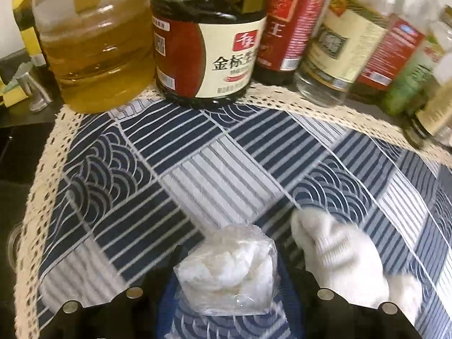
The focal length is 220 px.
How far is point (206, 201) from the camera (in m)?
0.176
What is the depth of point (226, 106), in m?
0.214
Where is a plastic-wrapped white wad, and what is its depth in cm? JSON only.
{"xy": [227, 276], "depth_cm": 7.8}
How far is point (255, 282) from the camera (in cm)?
7.9
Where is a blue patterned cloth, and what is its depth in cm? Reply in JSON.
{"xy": [157, 175], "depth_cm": 17.8}
